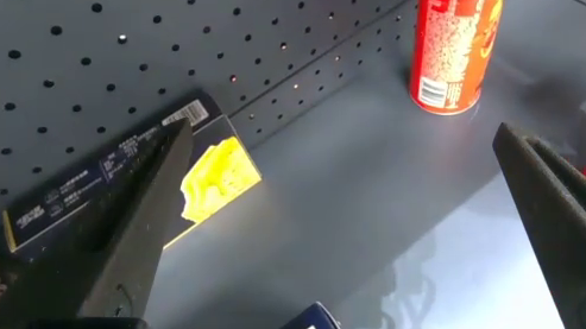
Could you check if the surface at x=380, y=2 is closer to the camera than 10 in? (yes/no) No
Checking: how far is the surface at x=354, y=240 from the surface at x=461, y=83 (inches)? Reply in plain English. 6.2 in or so.
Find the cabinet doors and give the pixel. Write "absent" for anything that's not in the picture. absent
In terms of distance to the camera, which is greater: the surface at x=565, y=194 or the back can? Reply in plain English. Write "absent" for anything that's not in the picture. the back can
